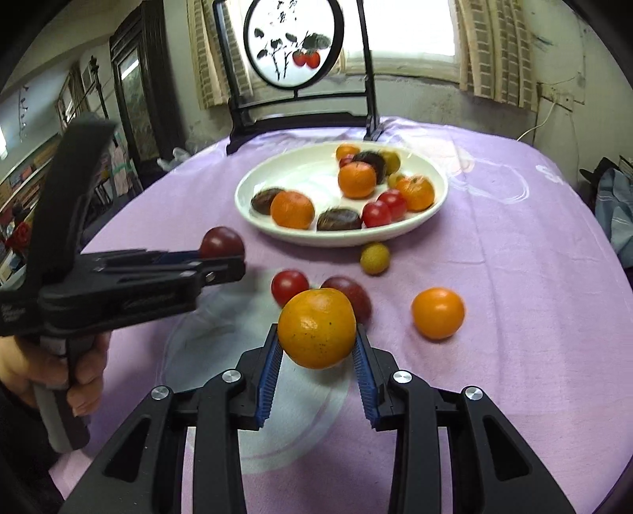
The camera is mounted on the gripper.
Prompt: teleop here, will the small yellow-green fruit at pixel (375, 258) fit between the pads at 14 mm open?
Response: no

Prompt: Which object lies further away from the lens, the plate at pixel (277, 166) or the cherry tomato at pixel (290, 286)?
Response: the plate

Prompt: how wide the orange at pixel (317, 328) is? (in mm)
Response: 35 mm

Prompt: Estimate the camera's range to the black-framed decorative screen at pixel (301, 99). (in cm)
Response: 44 cm

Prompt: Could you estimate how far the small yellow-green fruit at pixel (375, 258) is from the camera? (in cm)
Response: 19 cm

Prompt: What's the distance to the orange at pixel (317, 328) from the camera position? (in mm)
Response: 97 mm

